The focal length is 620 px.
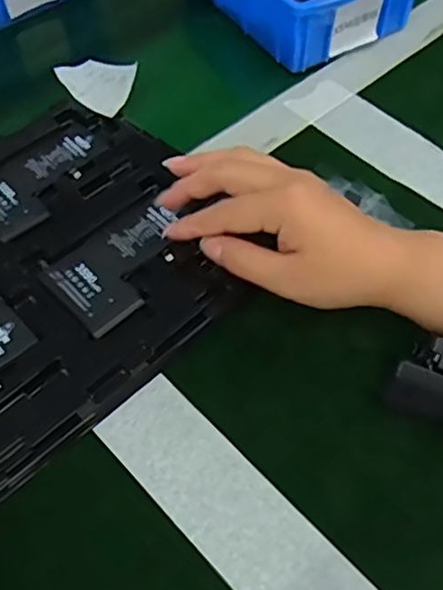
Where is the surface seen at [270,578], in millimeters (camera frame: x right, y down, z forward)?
(24, 140, 304)

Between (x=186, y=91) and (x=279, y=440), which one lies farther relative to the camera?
(x=186, y=91)

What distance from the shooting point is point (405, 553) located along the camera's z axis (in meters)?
0.311

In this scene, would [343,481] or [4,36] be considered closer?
[343,481]

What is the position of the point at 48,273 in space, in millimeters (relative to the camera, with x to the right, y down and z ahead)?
(-106, -13, 384)

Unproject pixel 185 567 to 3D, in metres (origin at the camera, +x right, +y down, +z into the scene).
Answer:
(-0.018, 0.136, 0.306)

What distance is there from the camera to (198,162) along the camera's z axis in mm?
368

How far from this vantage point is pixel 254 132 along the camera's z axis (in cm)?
47.6

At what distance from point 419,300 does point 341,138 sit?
0.188 metres

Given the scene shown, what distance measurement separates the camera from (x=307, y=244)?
0.328 meters

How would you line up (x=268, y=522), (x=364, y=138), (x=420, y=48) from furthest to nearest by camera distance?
1. (x=420, y=48)
2. (x=364, y=138)
3. (x=268, y=522)

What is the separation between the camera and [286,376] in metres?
0.362

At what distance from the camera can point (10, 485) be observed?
312mm

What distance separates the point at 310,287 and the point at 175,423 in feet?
0.349

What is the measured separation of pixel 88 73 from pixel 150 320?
238mm

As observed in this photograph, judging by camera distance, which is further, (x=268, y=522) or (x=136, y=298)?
(x=136, y=298)

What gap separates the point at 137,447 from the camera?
13.35 inches

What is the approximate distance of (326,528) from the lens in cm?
31.7

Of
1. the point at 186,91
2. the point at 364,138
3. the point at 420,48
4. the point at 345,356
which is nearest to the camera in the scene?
the point at 345,356

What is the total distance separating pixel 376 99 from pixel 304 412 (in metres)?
0.274

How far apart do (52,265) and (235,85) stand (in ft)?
0.939

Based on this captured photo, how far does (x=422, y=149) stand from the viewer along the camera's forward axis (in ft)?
1.528

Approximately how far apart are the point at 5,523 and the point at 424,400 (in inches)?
8.74
